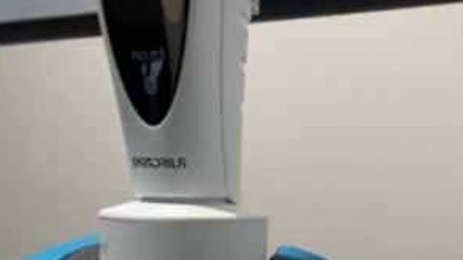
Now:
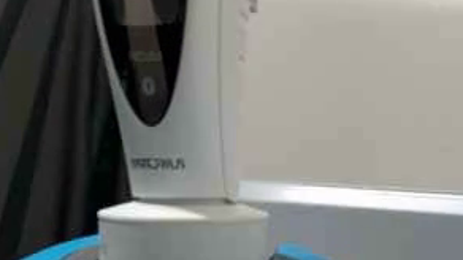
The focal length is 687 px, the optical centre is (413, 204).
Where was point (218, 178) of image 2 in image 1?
moved
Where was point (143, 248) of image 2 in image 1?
moved
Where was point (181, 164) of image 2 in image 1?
moved
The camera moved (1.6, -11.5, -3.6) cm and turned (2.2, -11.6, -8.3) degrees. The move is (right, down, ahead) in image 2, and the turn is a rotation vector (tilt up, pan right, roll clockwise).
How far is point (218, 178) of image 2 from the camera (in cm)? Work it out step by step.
In image 1: it moved, so can't triangulate
Estimated depth ≈ 11.4 cm
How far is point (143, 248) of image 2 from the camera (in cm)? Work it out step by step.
In image 1: it moved, so can't triangulate
Estimated depth ≈ 10.5 cm
